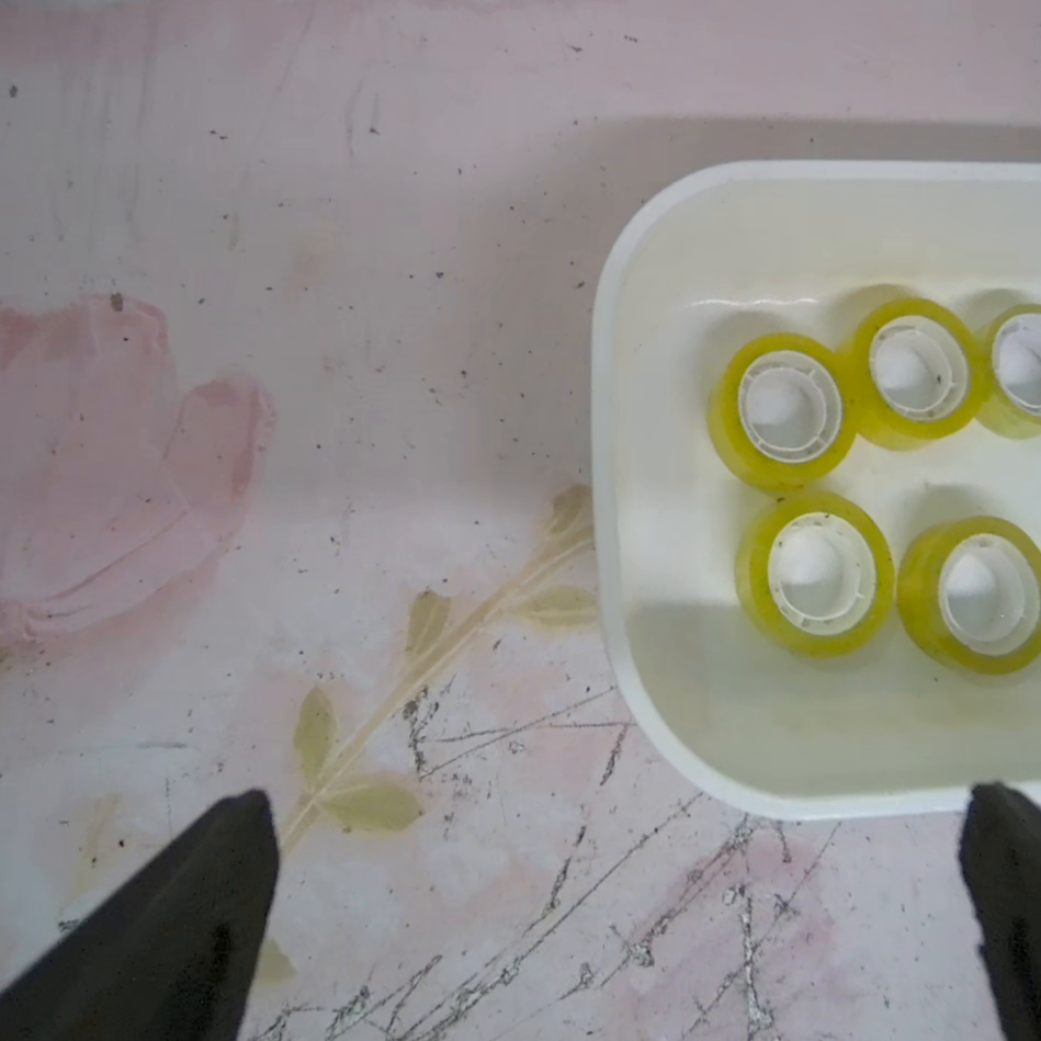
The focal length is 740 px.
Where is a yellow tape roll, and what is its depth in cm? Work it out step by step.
Pixel: (811, 565)
Opposite edges: (755, 622), (879, 529)
Apparent size = sqrt((879 - 755)^2 + (622 - 529)^2) = 155 px
True size ≈ 5.0 cm
Distance from the camera = focal length * true size / apparent size = 740 * 5.0 / 155 = 23.9 cm
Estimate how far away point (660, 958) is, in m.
0.226
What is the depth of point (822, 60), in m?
0.302
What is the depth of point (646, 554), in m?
0.253
